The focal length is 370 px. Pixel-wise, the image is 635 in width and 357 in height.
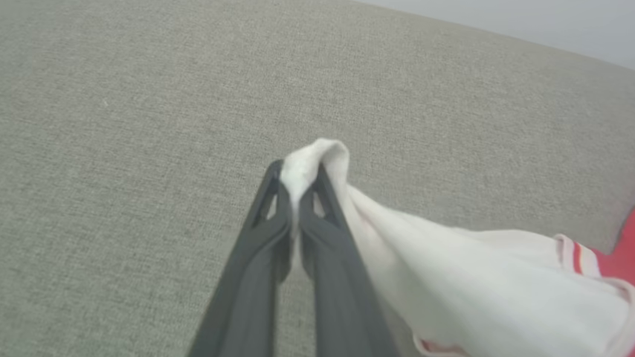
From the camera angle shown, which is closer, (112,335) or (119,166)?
(112,335)

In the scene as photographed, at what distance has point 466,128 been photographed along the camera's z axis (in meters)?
0.255

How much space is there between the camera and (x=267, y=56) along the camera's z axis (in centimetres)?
27.8

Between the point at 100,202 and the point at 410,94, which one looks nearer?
the point at 100,202

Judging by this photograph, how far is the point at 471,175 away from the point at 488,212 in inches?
1.03

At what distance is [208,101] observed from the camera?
0.770 ft

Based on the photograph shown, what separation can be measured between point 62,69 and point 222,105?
4.58 inches

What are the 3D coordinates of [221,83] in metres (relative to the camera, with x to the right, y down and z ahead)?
(-0.068, -0.066, 0.248)

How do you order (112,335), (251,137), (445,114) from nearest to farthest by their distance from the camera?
1. (112,335)
2. (251,137)
3. (445,114)

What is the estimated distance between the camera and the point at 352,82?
0.884 ft

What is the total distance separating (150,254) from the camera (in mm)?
171

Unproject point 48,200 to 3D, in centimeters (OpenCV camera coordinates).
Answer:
(-13.5, 1.1, 17.9)

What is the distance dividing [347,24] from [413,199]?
0.689 ft

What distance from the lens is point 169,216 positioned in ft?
0.599

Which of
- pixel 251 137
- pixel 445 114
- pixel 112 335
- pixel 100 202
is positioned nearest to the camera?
pixel 112 335

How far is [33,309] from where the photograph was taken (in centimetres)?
15.3

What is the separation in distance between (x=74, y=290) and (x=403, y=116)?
211 mm

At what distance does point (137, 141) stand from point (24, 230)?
6.9 cm

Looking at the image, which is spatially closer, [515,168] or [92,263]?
[92,263]

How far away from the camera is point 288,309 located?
6.48 inches

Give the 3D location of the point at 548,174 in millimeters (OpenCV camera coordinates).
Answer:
(152, -3, 238)

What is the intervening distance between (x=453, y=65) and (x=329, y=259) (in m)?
0.291

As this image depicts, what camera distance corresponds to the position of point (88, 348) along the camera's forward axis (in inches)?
5.85
